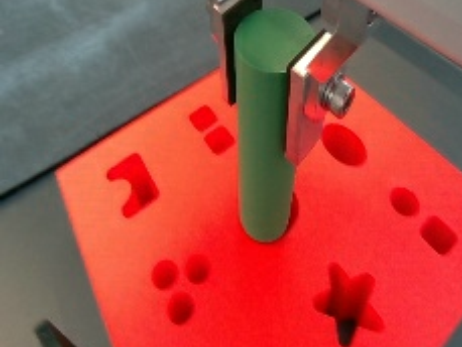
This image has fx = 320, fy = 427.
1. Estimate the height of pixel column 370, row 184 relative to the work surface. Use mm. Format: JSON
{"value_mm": 49}
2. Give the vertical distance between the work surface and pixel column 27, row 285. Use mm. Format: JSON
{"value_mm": 0}
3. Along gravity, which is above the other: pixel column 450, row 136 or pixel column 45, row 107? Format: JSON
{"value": "pixel column 45, row 107"}
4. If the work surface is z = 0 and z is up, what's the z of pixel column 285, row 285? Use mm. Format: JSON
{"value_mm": 48}
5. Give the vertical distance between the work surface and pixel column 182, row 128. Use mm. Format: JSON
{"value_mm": 48}
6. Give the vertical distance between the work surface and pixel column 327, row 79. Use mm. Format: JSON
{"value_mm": 148}
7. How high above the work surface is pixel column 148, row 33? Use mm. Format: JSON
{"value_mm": 43}
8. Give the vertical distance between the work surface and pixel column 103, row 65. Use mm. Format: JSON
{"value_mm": 37}
